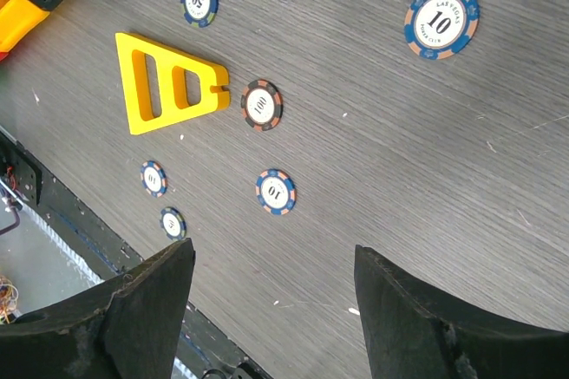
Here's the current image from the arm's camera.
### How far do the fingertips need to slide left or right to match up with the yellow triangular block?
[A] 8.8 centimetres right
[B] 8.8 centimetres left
B

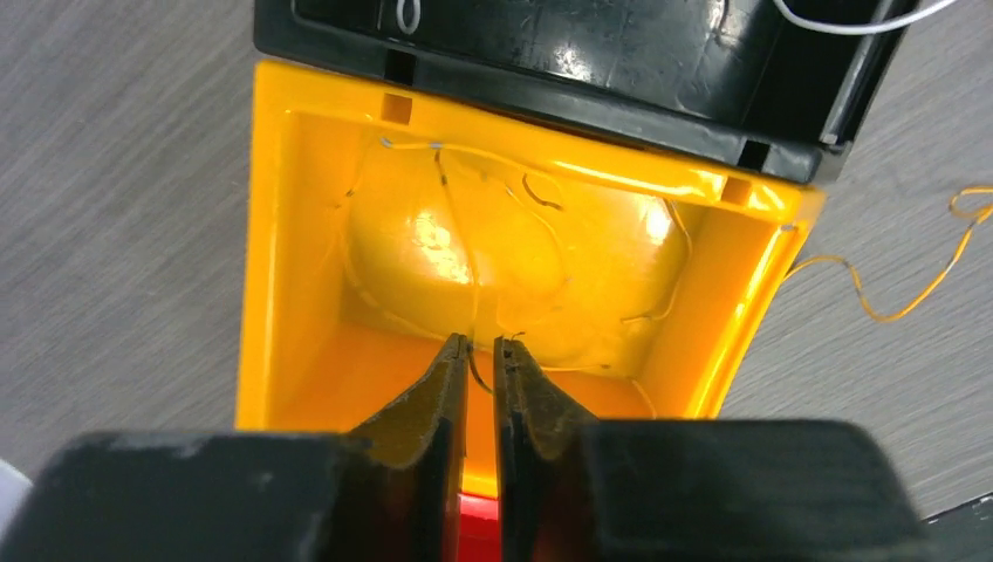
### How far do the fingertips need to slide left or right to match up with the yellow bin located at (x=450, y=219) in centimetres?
1.6 centimetres left

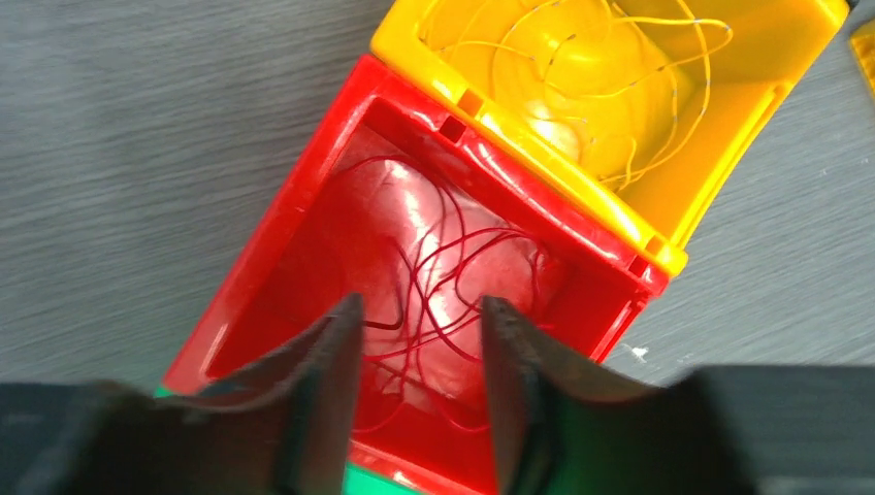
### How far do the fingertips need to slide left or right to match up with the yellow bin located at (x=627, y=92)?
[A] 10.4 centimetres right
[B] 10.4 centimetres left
A

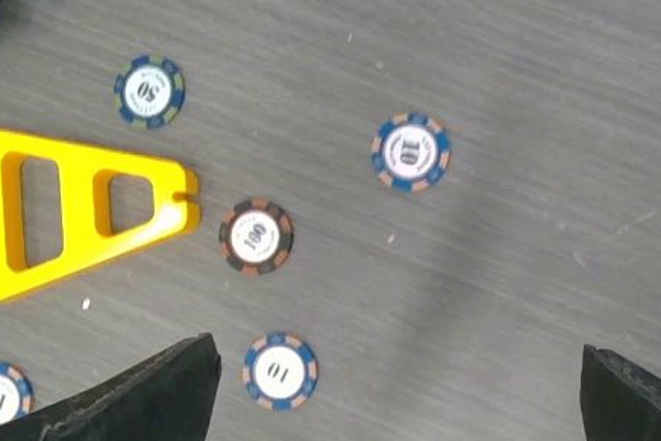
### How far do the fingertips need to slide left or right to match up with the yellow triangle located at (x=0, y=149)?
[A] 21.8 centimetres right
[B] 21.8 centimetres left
B

